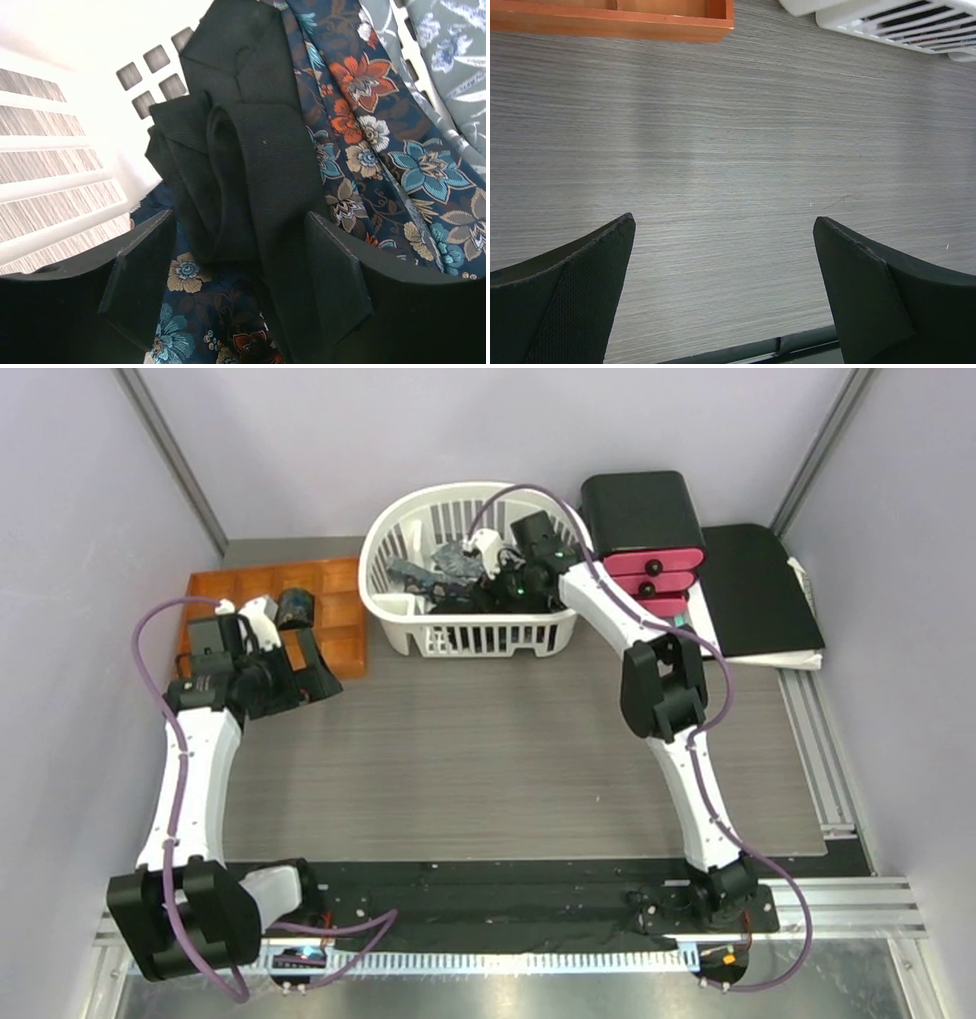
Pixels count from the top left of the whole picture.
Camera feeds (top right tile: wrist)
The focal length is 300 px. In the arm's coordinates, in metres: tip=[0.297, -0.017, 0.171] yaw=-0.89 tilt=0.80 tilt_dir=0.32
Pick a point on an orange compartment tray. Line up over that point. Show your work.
Orange compartment tray: at (611, 19)
Where the gripper would land: (672, 180)
Gap right in the image ≈ -0.050 m
Gap up in the image ≈ 0.126 m
Image right, in the arm's axes = (cos(yaw), sin(yaw)) = (cos(-0.89), sin(-0.89)) = (0.629, -0.777)
Image up, in the arm's axes = (-sin(yaw), cos(yaw)) = (0.777, 0.629)
Move = gap right · image right + gap up · image up = -0.050 · (0.629, -0.777) + 0.126 · (0.777, 0.629) = (0.066, 0.118) m
New position = tip + move = (0.297, -0.017) + (0.066, 0.118) = (0.363, 0.101) m
Length of the move = √(0.066² + 0.118²) = 0.135 m
Lined up before the move (within 0.02 m)? 0.135 ≥ 0.02, so no
